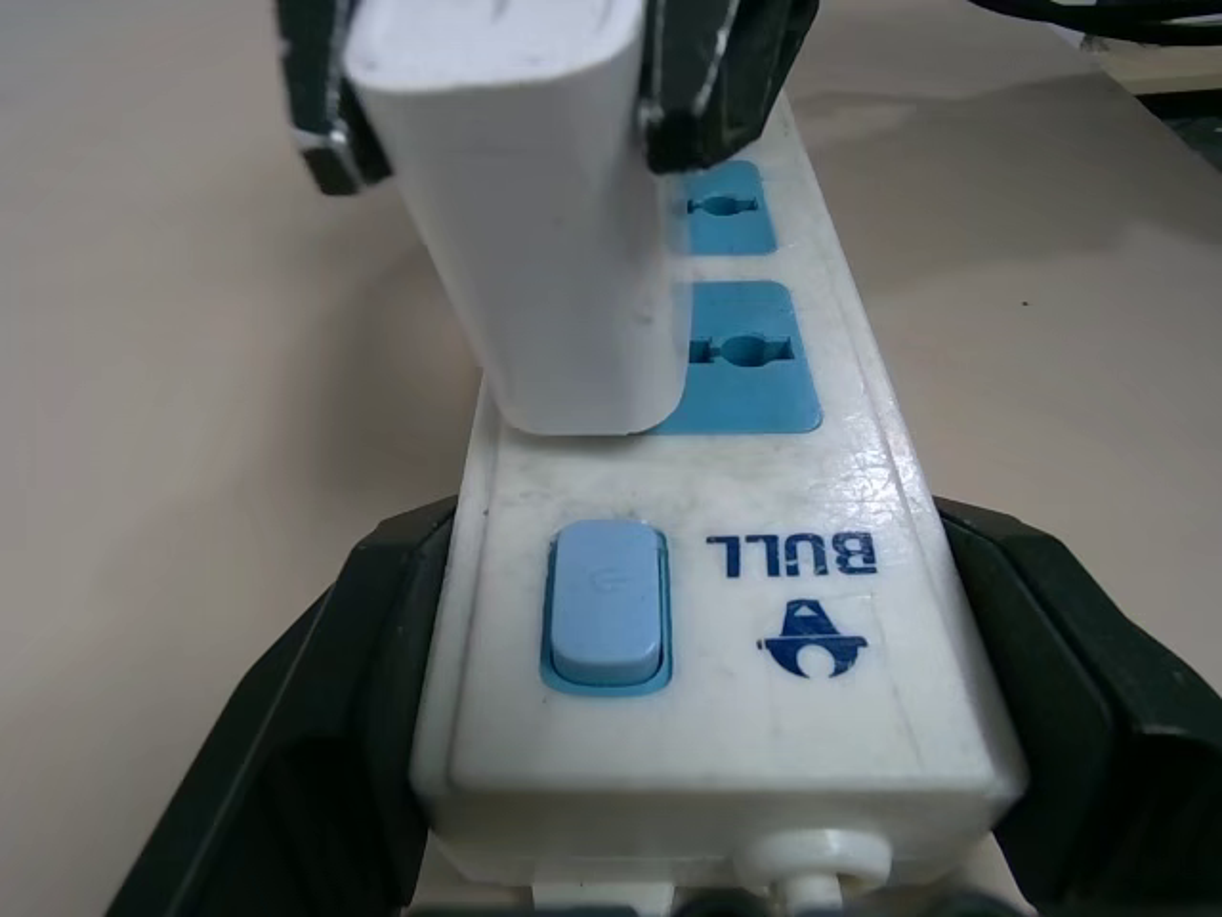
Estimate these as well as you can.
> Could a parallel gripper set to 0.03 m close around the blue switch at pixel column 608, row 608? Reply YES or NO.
YES
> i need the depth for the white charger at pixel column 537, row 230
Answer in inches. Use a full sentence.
The white charger at pixel column 537, row 230 lies at roughly 2.4 in from the camera.
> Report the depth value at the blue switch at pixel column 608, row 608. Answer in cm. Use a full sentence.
The blue switch at pixel column 608, row 608 lies at roughly 7.5 cm from the camera.
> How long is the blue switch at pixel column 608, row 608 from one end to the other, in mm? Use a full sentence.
The estimate for the length of the blue switch at pixel column 608, row 608 is 19 mm.
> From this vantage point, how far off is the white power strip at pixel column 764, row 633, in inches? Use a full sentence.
The depth of the white power strip at pixel column 764, row 633 is 3.0 in.
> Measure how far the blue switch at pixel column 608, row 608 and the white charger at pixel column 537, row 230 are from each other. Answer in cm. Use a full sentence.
The blue switch at pixel column 608, row 608 and the white charger at pixel column 537, row 230 are 3.7 cm apart.
